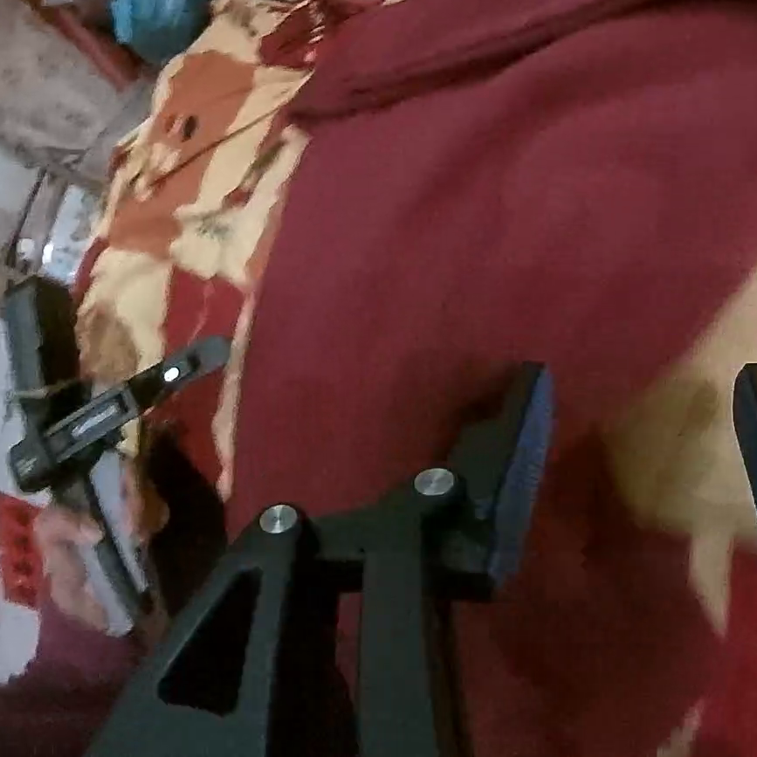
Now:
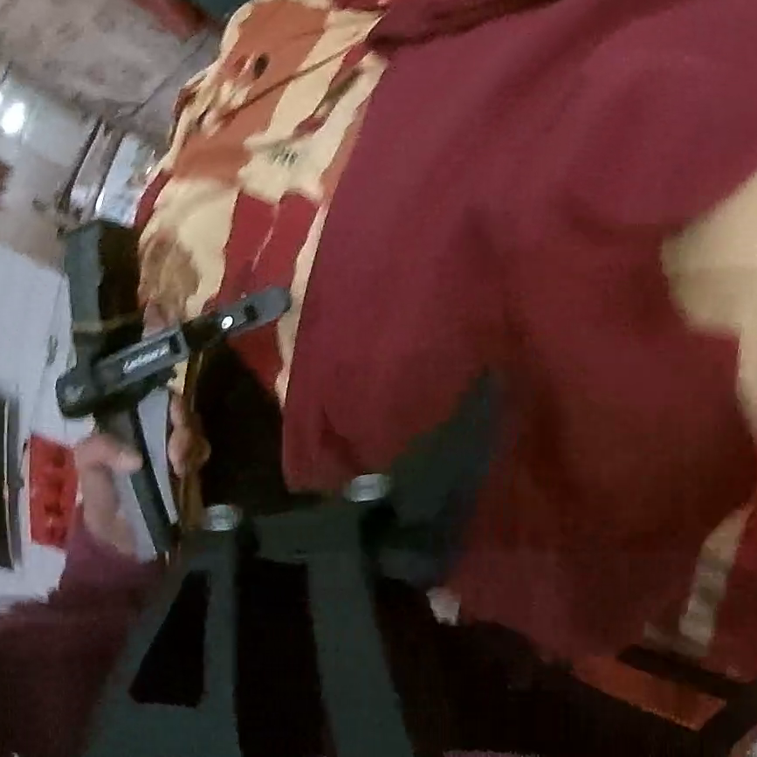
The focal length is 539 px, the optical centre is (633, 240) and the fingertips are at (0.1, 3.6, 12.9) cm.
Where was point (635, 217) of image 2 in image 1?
[577, 369]
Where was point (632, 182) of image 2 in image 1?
[572, 323]
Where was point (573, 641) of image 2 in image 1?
out of view
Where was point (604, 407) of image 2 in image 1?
[560, 602]
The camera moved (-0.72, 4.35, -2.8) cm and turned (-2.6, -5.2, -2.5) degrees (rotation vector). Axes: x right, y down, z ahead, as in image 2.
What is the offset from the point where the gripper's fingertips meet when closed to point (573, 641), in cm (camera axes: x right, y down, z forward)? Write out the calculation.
Match in image 1: out of view, so can't triangulate
Depth by eye ~ 15.0 cm
Right of the camera ~ -2.1 cm
Down from the camera ~ 14.1 cm
Offset = (right, down, depth) - fingertips = (-2.1, 14.1, 15.0) - (0.1, 3.6, 12.9) = (-2.2, 10.5, 2.1) cm
Between the fingers? no
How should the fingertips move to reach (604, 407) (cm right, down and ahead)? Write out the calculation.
Match in image 1: (560, 602)
Lens distortion: too large to triangulate
Depth by eye ~ 16.1 cm
Right of the camera = (x - centre x) * depth / focal length = (604 - 633) * 16.1 / 539 = -0.9 cm
Down from the camera = (y - centre y) * depth / focal length = (407 - 240) * 16.1 / 539 = 5.0 cm
Offset = (right, down, depth) - fingertips = (-0.9, 5.0, 16.1) - (0.1, 3.6, 12.9) = (-1.0, 1.4, 3.2) cm
Between the fingers? no
